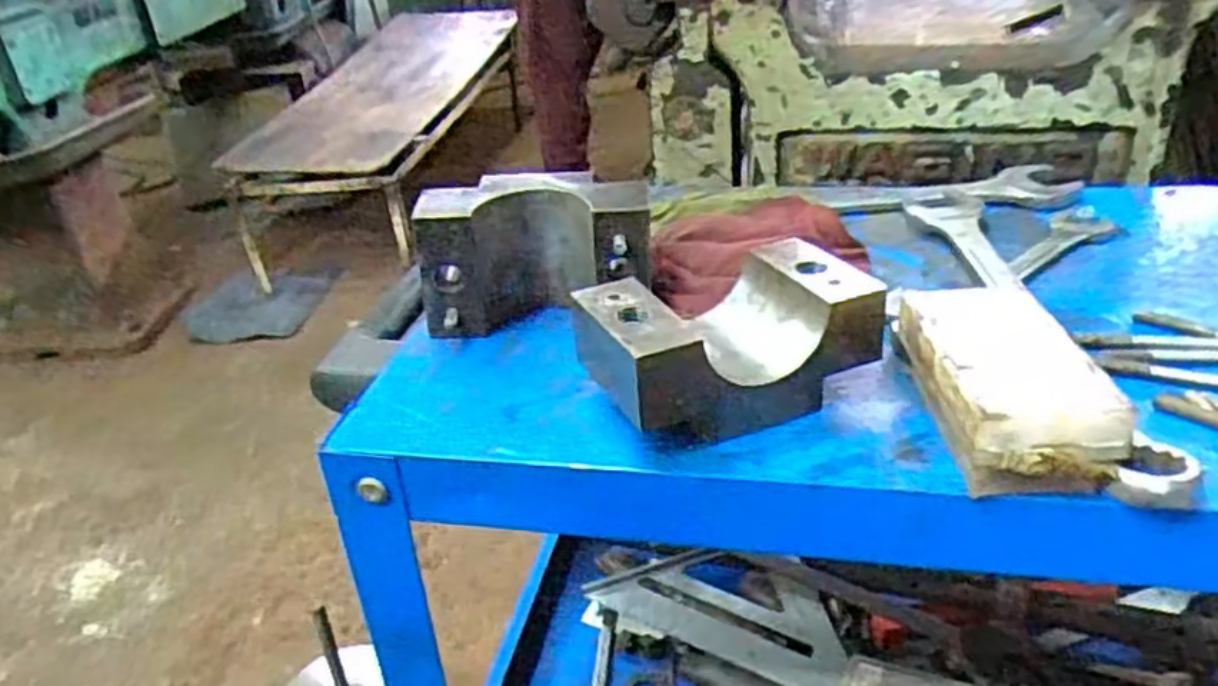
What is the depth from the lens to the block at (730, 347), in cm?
42.8
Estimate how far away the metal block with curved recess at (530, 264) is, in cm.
50.9
